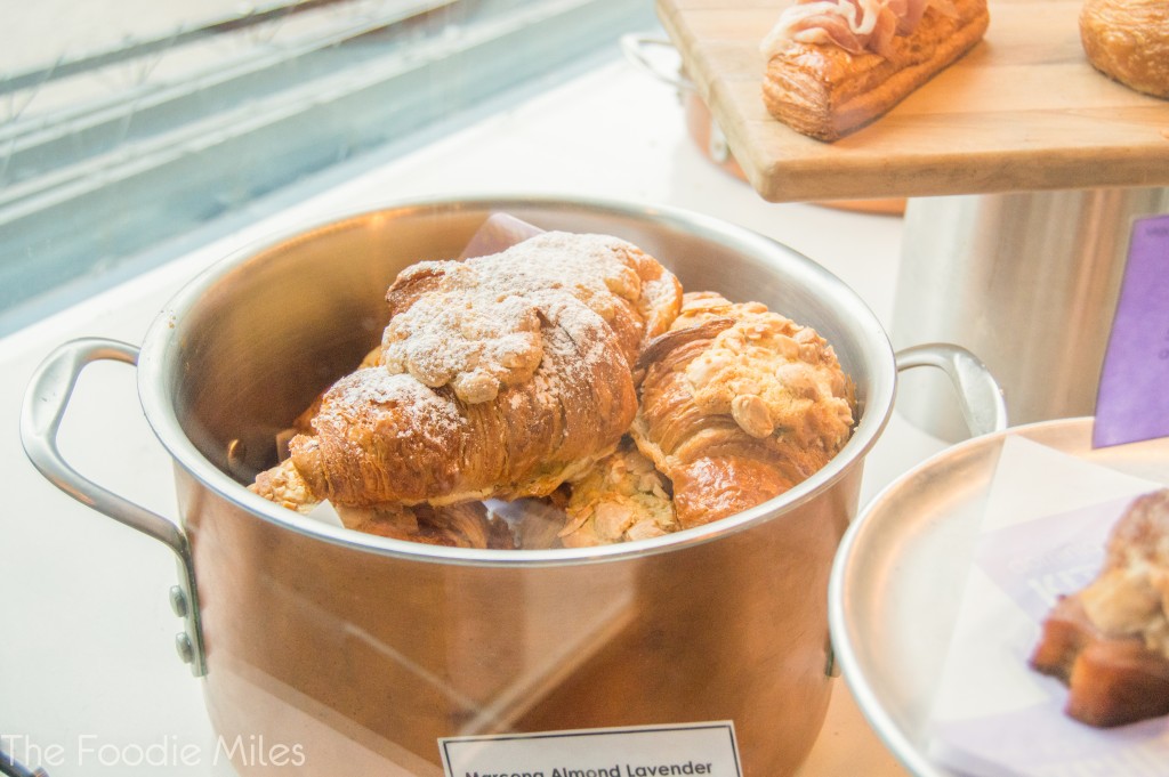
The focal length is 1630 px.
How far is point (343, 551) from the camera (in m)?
0.484
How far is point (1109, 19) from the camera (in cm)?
67.4
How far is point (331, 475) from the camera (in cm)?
53.0
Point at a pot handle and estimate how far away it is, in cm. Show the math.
Location: (93, 494)
Edges: (43, 361), (204, 672)
Size in the image = √((204 − 43)² + (672 − 361)²) = 350 px
Real size ≈ 12.1 cm
Depth = focal length × real size / size in the image = 1630 × 12.1 / 350 = 56.4 cm
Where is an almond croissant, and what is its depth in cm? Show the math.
Location: (488, 380)
Edges: (274, 499), (670, 275)
Size in the image = √((670 − 274)² + (499 − 275)²) = 455 px
Real size ≈ 15.3 cm
Depth = focal length × real size / size in the image = 1630 × 15.3 / 455 = 54.8 cm
